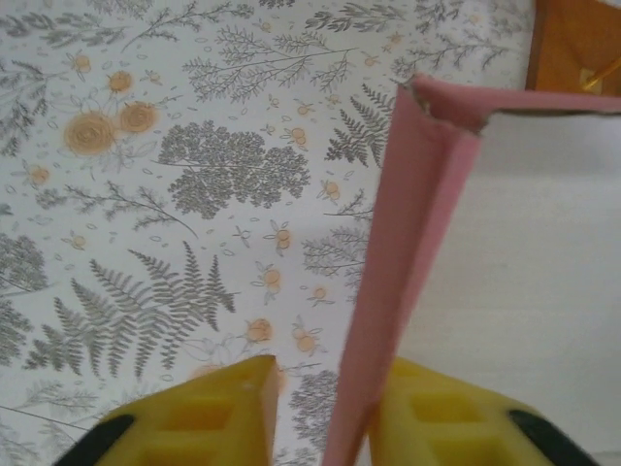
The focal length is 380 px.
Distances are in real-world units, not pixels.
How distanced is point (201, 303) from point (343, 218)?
0.459 ft

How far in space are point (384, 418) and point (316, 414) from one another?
0.843ft

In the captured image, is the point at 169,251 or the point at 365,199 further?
the point at 365,199

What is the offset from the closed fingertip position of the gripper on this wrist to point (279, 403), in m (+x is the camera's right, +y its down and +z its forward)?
(-0.028, 0.099, 0.202)

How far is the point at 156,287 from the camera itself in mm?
302

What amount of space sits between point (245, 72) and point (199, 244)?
169mm

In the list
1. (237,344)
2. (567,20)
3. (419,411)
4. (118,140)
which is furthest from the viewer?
(567,20)

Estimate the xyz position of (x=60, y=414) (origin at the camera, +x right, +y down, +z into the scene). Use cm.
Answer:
(-18.5, 13.2, 27.4)

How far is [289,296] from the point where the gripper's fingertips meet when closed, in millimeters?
223

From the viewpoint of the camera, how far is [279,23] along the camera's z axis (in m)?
0.37

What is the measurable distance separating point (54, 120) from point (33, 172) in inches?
1.91

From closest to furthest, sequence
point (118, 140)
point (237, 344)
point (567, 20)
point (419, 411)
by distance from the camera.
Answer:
point (419, 411) → point (237, 344) → point (118, 140) → point (567, 20)

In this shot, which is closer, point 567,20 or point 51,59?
point 51,59

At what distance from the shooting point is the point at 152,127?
1.087 feet

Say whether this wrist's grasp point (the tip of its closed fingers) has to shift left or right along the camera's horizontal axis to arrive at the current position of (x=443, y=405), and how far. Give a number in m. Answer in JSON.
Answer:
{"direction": "right", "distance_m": 0.023}

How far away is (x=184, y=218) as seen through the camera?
0.32m

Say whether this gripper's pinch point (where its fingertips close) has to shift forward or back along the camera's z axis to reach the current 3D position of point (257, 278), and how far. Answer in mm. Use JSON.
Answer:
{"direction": "forward", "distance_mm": 221}

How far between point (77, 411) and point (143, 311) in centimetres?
8.3

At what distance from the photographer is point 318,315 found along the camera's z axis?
31.5 centimetres

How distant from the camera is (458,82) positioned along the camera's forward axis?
0.39m

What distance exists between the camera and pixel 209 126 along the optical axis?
1.111 feet

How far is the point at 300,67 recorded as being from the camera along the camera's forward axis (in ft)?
1.20

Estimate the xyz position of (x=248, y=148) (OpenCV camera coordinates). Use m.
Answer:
(-0.058, -0.077, 0.339)

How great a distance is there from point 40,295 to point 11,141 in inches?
5.25

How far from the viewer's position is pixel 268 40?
36.7 centimetres

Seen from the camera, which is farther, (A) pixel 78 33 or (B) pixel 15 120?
(A) pixel 78 33

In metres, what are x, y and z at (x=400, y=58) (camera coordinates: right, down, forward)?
(0.088, -0.178, 0.383)
